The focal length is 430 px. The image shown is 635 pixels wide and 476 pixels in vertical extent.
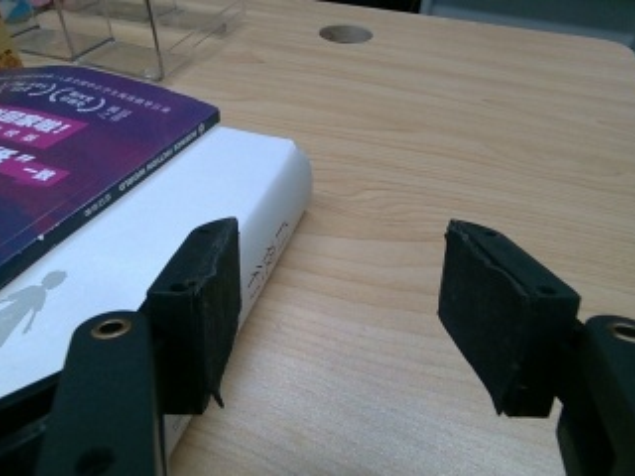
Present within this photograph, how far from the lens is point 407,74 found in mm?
341

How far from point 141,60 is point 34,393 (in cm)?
33.6

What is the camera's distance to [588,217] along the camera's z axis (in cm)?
22.5

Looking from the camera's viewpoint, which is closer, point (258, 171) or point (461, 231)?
point (461, 231)

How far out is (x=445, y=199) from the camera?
9.07 inches

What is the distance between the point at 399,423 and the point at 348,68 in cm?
28.2

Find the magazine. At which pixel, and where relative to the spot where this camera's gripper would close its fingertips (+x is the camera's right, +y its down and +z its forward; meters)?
[14,167], offset (-0.120, -0.033, 0.046)

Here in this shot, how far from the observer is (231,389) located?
14.9 cm

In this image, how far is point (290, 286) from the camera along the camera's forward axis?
0.183m

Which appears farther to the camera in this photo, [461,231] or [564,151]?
[564,151]

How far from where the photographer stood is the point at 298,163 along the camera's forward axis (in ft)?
0.619

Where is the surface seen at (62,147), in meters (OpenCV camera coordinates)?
(-0.103, -0.036, 0.170)

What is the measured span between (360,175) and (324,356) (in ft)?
0.380

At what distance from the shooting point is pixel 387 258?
0.197 m

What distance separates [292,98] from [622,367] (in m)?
0.278

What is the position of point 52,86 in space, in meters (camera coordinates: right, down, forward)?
(-0.131, -0.075, 0.208)

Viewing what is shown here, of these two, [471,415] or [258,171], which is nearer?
[471,415]

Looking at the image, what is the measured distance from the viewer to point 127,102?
0.652ft
